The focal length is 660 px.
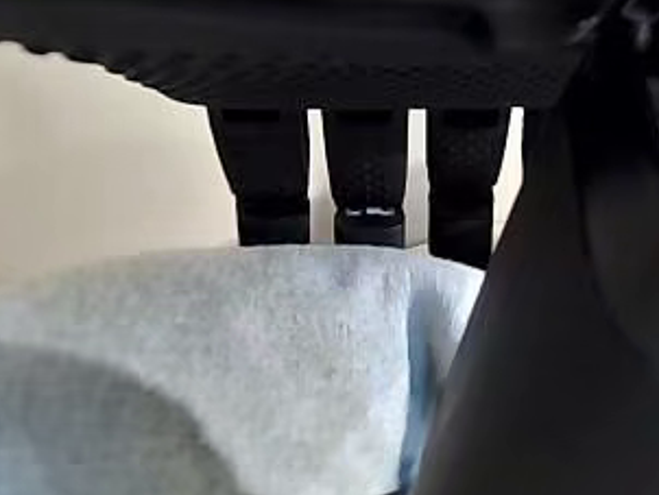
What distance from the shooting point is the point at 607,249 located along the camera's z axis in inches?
2.47

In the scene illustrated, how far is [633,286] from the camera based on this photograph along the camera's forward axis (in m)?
0.06

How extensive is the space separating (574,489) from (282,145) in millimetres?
65

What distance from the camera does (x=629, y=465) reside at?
67 millimetres

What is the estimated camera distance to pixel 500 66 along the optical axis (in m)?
0.07

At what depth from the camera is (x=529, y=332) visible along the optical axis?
75mm

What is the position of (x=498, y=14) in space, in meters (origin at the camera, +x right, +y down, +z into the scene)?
(0.015, -0.021, 0.055)

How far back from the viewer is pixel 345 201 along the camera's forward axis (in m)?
0.13

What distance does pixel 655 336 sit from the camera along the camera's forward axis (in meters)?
0.06

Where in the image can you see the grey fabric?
(112, 435)

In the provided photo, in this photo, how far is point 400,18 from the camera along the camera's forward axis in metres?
0.06

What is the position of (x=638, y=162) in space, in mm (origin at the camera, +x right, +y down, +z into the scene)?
(29, -8, 58)
